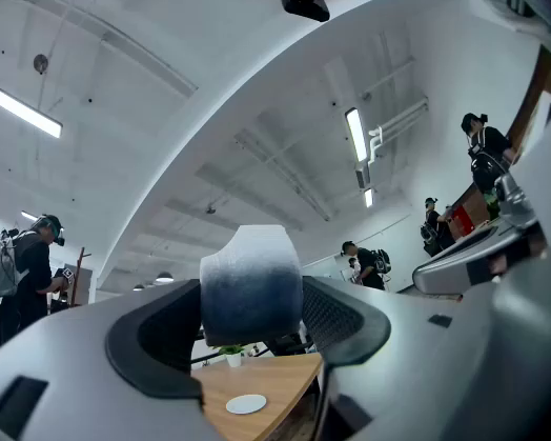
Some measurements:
**Question:** Depth-wise, the spot at pixel (146, 102) or the spot at pixel (266, 145): which comes first?
**Answer:** the spot at pixel (146, 102)

**Question:** Determine the distance from the spot at pixel (200, 157) to the spot at pixel (309, 132). No need to be exact.
**Answer:** 2.2 m

**Question:** From where this photo was taken, how far away is the spot at pixel (309, 132)? No need to be exact.
**Answer:** 2.5 m

**Question:** the depth at the spot at pixel (201, 186)? No need to be exact.
**Answer:** 3.2 m

